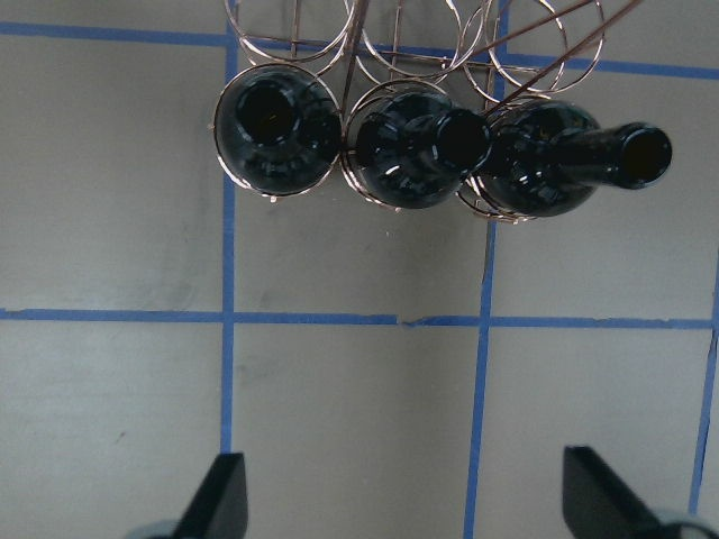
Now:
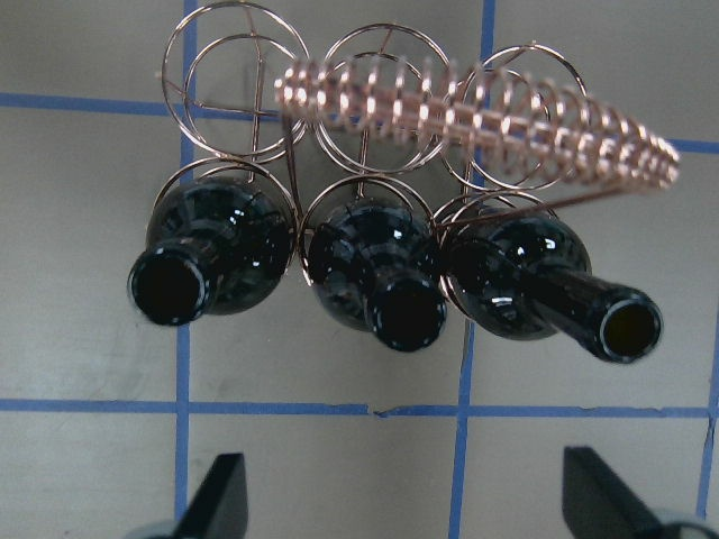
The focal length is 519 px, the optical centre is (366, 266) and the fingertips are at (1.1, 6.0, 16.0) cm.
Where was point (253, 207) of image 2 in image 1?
[312, 92]
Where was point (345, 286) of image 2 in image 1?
[395, 161]
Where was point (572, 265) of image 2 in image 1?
[588, 130]
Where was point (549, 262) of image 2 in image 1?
[569, 132]
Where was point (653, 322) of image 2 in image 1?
[663, 146]
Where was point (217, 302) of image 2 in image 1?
[277, 177]
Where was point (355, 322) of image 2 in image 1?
[400, 198]
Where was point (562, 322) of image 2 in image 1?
[586, 172]
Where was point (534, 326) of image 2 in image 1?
[560, 193]
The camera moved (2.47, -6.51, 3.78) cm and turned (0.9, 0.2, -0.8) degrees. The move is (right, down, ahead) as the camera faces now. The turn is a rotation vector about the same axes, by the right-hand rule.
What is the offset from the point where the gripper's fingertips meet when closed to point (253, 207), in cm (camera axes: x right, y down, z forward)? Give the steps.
Match in image 1: (312, 92)
Lens distortion: small
Corrected for the turn = (312, 92) rotated by (-0.9, -0.2, 0.8) degrees = (313, 100)
Parallax in y = 100 - 207 = -107 px
Pixels from centre = 100 - 266 = -166 px
Depth = (focal length * move down - pixels from centre * move ahead) / parallax = (519 * (-6.51) - (-166) * 3.78) / (-107) = (-3378.69 - (-627.48)) / (-107) = -2751.21 / (-107) = 25.7 cm
Right of the camera = (x - centre x) * depth / focal length = (253 - 366) * 25.7 / 519 = -5.6 cm
Down from the camera = (y - centre y) * depth / focal length = (207 - 266) * 25.7 / 519 = -2.9 cm
Offset = (right, down, depth) - fingertips = (-5.6, -2.9, 25.7) - (1.1, 6.0, 16.0) = (-6.7, -8.9, 9.7) cm
If I closed now, would that point be between the fingertips? no
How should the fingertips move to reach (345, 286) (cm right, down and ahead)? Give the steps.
Match in image 1: (395, 161)
Lens distortion: small
Corrected for the turn = (395, 161) rotated by (-0.9, -0.2, 0.8) degrees = (394, 170)
Parallax in y = 170 - 286 = -116 px
Pixels from centre = 170 - 266 = -96 px
Depth = (focal length * move down - pixels from centre * move ahead) / parallax = (519 * (-6.51) - (-96) * 3.78) / (-116) = (-3378.69 - (-362.88)) / (-116) = -3015.81 / (-116) = 26.0 cm
Right of the camera = (x - centre x) * depth / focal length = (345 - 366) * 26.0 / 519 = -1.1 cm
Down from the camera = (y - centre y) * depth / focal length = (286 - 266) * 26.0 / 519 = 1.0 cm
Offset = (right, down, depth) - fingertips = (-1.1, 1.0, 26.0) - (1.1, 6.0, 16.0) = (-2.2, -5.0, 10.0) cm
If I closed now, would that point be between the fingertips? no
